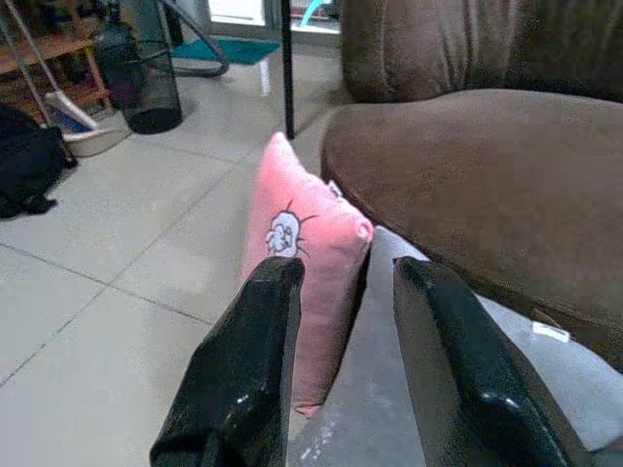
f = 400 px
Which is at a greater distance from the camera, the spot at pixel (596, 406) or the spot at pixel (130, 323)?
My answer is the spot at pixel (130, 323).
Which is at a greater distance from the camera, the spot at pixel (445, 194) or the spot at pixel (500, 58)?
My answer is the spot at pixel (500, 58).
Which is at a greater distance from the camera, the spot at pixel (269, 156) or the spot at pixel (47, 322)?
My answer is the spot at pixel (47, 322).
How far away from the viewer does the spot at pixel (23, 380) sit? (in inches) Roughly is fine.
27 inches from the camera.
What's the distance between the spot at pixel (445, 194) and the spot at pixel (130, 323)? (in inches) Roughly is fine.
The distance is about 25 inches.
